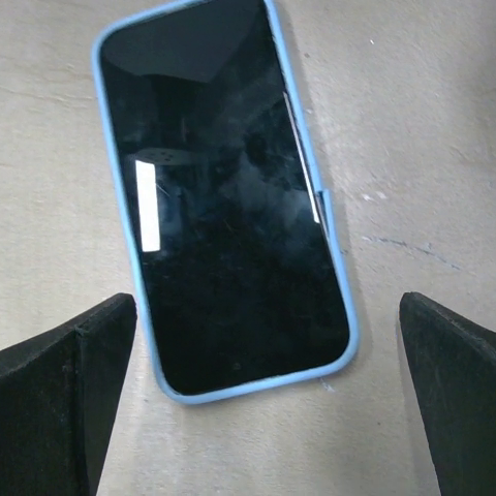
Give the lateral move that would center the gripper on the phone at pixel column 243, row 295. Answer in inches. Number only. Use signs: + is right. -0.4
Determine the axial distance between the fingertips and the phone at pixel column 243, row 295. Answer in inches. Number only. 0.5
